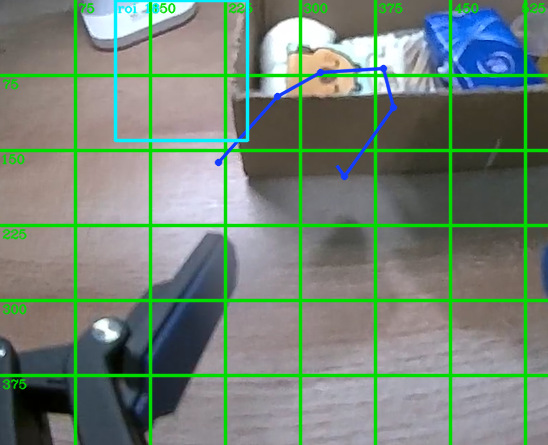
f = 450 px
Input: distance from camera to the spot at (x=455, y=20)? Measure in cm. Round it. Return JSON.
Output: {"estimate_cm": 24}
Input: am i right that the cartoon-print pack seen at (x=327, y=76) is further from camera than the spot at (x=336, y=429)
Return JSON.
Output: {"estimate": true}
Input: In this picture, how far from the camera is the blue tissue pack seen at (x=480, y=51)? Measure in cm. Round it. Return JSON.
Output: {"estimate_cm": 23}
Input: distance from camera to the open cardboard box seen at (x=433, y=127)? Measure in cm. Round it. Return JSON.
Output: {"estimate_cm": 22}
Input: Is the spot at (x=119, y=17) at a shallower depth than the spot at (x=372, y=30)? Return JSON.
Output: {"estimate": false}
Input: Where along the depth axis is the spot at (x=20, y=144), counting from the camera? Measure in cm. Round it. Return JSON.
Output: {"estimate_cm": 29}
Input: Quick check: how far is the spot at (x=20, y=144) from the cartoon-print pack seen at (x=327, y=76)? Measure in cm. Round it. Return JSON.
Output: {"estimate_cm": 24}
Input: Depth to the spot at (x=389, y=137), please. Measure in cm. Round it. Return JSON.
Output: {"estimate_cm": 22}
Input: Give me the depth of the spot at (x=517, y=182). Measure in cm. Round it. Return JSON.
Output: {"estimate_cm": 24}
